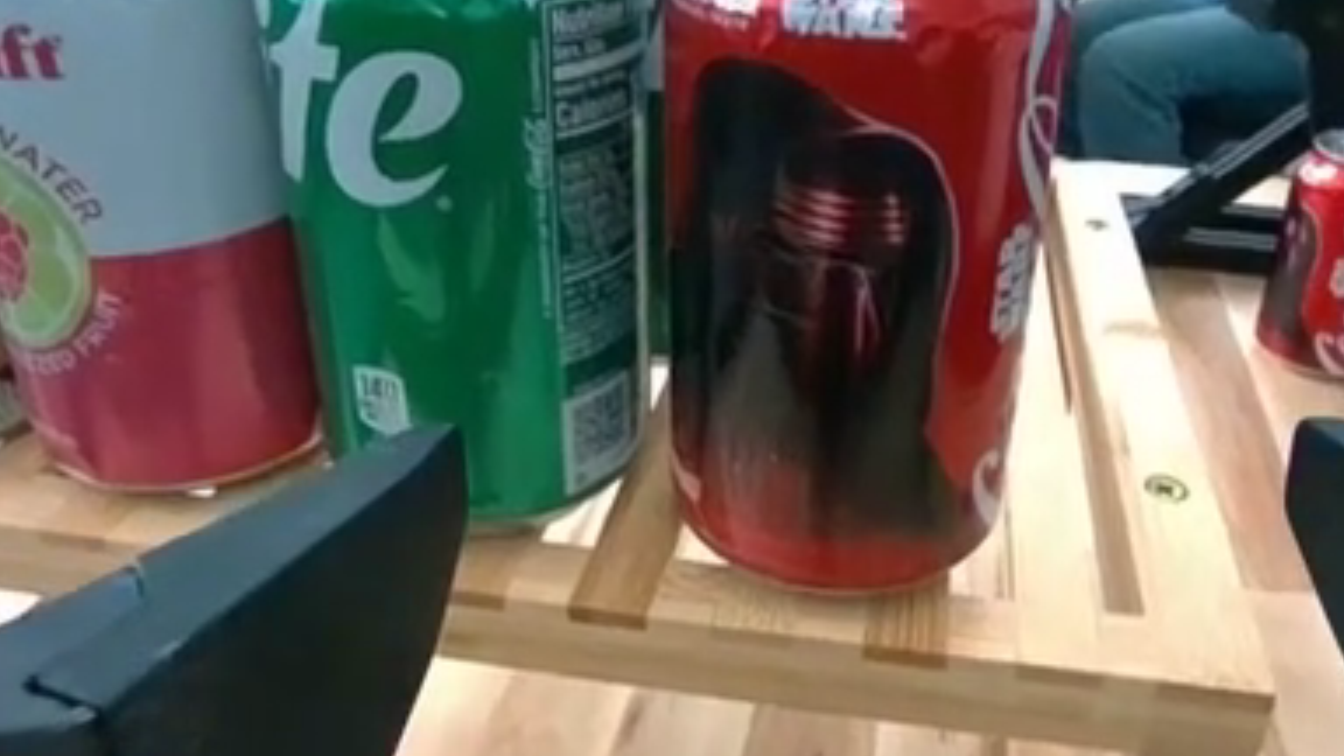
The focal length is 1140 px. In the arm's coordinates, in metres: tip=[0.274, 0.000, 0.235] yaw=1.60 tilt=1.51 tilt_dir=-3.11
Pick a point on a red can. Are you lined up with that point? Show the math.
Red can: pixel (848, 215)
Where the gripper would land if it went straight down: below the image
Gap right in the image ≈ -0.001 m
Gap up in the image ≈ 0.060 m
Image right, in the arm's axes = (cos(yaw), sin(yaw)) = (cos(1.60), sin(1.60)) = (-0.029, 1.000)
Image up, in the arm's axes = (-sin(yaw), cos(yaw)) = (-1.000, -0.029)
Move = gap right × image right + gap up × image up = -0.001 × (-0.029, 1.000) + 0.060 × (-1.000, -0.029) = (-0.060, -0.003) m
Goal = tip + move = (0.274, 0.000) + (-0.060, -0.003) = (0.214, -0.003) m
Distance to move = √((-0.060)² + (-0.003)²) = 0.060 m
Lined up (within 0.02 m)? 0.060 ≥ 0.02, so no
